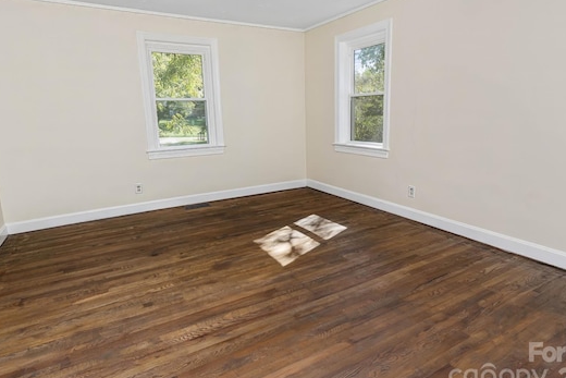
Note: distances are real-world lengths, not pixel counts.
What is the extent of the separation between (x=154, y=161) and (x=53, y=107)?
1.23 metres

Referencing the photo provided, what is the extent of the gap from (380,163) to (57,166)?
383 centimetres

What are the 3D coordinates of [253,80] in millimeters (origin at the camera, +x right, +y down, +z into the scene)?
(-442, -1627, 4933)

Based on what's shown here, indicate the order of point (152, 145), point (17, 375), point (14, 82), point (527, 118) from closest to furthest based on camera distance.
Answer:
point (17, 375), point (527, 118), point (14, 82), point (152, 145)

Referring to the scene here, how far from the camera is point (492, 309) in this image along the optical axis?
2163 mm

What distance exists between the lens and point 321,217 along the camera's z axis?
162 inches

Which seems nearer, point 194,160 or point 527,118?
point 527,118

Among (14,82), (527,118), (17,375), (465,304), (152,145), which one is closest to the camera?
(17,375)

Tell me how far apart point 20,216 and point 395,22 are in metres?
4.73

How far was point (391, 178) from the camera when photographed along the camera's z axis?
404 centimetres

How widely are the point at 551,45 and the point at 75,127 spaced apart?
4715 mm

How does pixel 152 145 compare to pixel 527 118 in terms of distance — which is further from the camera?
pixel 152 145

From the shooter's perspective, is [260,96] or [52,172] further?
[260,96]

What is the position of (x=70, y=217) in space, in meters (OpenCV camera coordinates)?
(-2.53, 0.33, 4.08)

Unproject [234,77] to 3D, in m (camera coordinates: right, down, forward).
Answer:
(-0.70, -1.61, 4.79)

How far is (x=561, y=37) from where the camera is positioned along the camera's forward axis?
93.7 inches

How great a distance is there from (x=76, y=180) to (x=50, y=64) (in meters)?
1.31

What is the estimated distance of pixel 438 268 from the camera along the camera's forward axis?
8.94 feet

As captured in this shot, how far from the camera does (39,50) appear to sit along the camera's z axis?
3638 mm

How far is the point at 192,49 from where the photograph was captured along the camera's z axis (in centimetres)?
448

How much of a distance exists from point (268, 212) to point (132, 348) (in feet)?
8.30

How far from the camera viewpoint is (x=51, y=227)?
13.1 ft

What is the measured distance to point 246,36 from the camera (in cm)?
474
